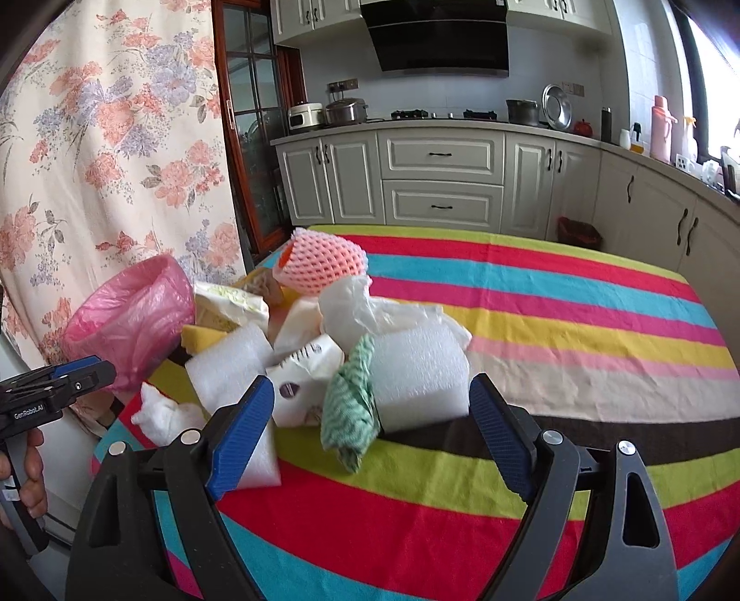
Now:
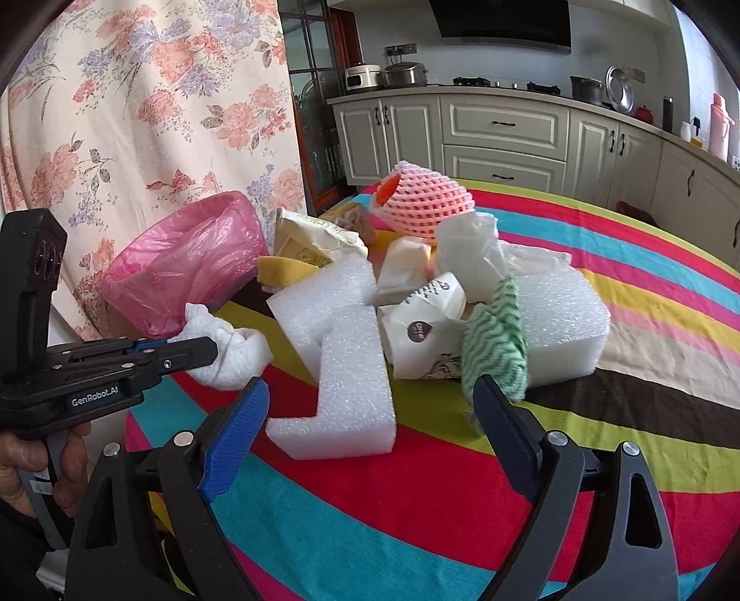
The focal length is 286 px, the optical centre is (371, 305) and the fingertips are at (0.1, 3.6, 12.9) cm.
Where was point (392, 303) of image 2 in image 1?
[276, 365]
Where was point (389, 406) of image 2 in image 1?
[270, 450]
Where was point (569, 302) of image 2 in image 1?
[425, 357]
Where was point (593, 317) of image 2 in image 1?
[447, 369]
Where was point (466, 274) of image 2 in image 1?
[342, 334]
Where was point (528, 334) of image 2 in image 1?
[376, 391]
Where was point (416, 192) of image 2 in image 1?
[308, 258]
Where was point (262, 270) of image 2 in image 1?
[184, 338]
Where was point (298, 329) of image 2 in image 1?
[205, 390]
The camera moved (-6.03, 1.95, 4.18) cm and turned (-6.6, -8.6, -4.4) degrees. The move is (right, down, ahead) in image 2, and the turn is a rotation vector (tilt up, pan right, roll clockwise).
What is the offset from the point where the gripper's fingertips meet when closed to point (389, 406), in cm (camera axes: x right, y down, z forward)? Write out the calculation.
Match in image 1: (270, 450)
Lens distortion: too large to triangulate
Depth by eye ~ 12.9 cm
Right of the camera ~ 0.9 cm
Down from the camera ~ 4.8 cm
From the fingertips = (right, down, depth) - fingertips = (0.9, 4.8, 12.9) - (0.1, 3.6, 12.9) = (0.8, 1.2, 0.0) cm
Between the fingers? maybe
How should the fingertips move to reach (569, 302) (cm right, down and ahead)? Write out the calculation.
Match in image 1: (425, 357)
Lens distortion: too large to triangulate
Depth by eye ~ 14.8 cm
Right of the camera ~ 12.5 cm
Down from the camera ~ -0.2 cm
From the fingertips = (right, down, depth) - fingertips = (12.5, -0.2, 14.8) - (0.1, 3.6, 12.9) = (12.4, -3.8, 1.9) cm
Between the fingers? no
